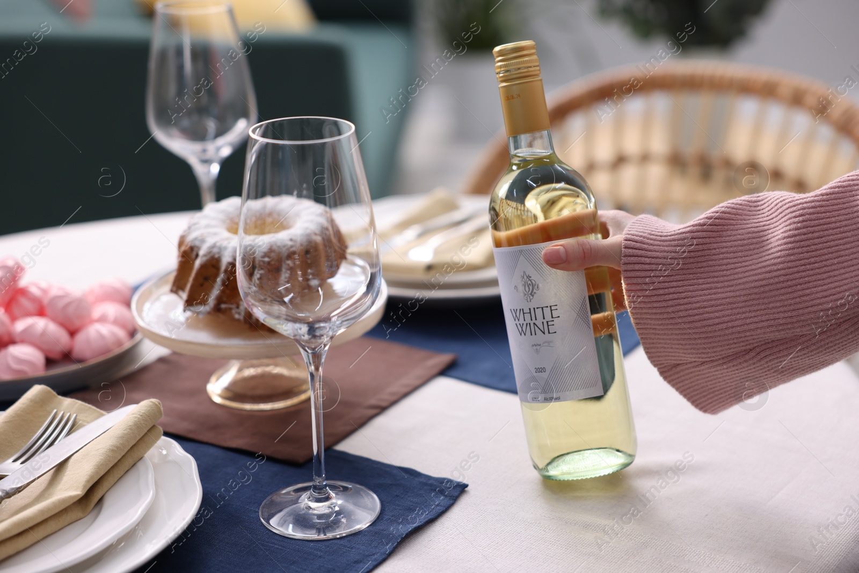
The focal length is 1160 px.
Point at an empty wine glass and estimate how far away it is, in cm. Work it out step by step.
Location: (309, 285)
Opposite edges: (303, 120), (323, 536)
Span in the image = sqrt((323 - 303)^2 + (536 - 120)^2) = 416 px
True span ≈ 26.4 cm
Depth = focal length * true span / span in the image = 1160 * 26.4 / 416 = 73.6 cm
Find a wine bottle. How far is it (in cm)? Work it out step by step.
Location: (555, 298)
Opposite edges: (510, 44), (586, 477)
Span in the image = sqrt((586 - 510)^2 + (477 - 44)^2) = 440 px
True span ≈ 29.3 cm
Depth = focal length * true span / span in the image = 1160 * 29.3 / 440 = 77.2 cm
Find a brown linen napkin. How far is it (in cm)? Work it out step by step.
Location: (291, 425)
Opposite edges: (75, 397), (453, 358)
Span in the image = sqrt((453 - 75)^2 + (397 - 358)^2) = 380 px
True span ≈ 30.4 cm
Depth = focal length * true span / span in the image = 1160 * 30.4 / 380 = 92.8 cm
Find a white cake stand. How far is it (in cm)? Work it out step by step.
Location: (238, 342)
Opposite edges: (135, 321), (363, 333)
Span in the image = sqrt((363 - 135)^2 + (333 - 321)^2) = 228 px
True span ≈ 18.2 cm
Depth = focal length * true span / span in the image = 1160 * 18.2 / 228 = 92.6 cm
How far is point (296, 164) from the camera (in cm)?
72.2
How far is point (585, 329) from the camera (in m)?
0.766
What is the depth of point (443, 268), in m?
1.081
